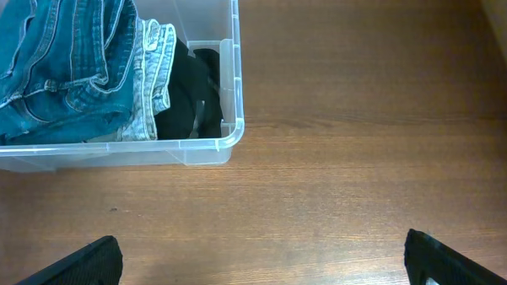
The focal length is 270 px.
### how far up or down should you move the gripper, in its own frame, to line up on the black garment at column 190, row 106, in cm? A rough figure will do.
In gripper coordinates, the vertical correction needed to align with the black garment at column 190, row 106 is 3cm down.

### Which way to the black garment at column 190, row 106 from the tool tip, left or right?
Measured against the claw, the black garment at column 190, row 106 lies left.

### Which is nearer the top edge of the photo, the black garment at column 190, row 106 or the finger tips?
The black garment at column 190, row 106 is closer to the top edge than the finger tips.

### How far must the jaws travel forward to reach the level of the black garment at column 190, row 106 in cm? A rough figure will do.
Ignoring sideways offset, the black garment at column 190, row 106 is ahead of the fingertips along the gripper's pointing direction by 30cm.

